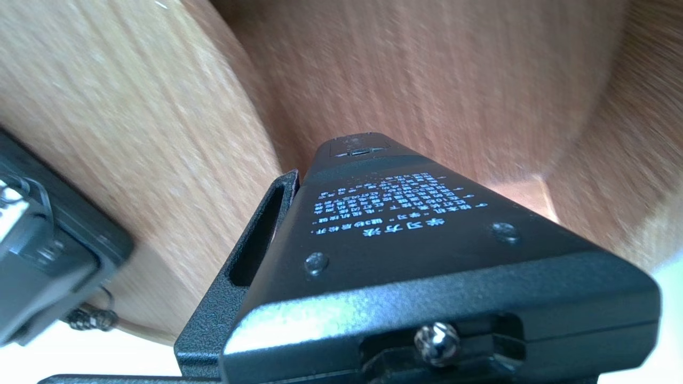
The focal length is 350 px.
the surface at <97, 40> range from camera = 7.2 inches
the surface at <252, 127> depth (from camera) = 7.4 inches
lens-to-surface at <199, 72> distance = 7.1 inches
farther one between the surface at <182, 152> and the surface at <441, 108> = the surface at <441, 108>
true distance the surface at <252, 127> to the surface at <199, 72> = 1.5 inches
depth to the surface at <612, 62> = 8.6 inches
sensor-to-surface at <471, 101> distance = 9.8 inches
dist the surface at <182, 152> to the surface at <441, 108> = 7.2 inches
